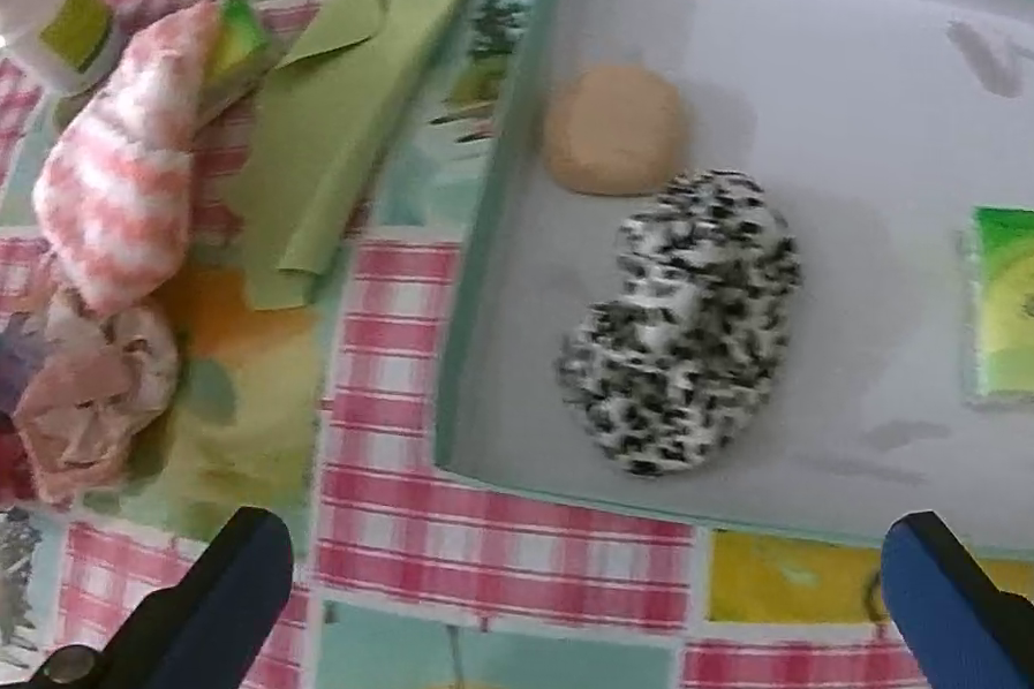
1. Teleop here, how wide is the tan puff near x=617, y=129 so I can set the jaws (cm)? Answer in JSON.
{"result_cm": 4.9}
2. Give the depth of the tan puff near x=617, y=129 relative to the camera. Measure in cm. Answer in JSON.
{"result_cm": 22.9}
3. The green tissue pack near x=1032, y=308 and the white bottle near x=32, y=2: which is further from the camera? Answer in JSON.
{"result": "white bottle"}
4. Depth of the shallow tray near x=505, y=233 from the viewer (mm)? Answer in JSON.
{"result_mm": 236}
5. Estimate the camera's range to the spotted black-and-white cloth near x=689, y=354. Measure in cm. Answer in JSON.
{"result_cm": 19.2}
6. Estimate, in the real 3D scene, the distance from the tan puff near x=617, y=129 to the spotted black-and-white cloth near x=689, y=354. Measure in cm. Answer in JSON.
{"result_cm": 8.3}
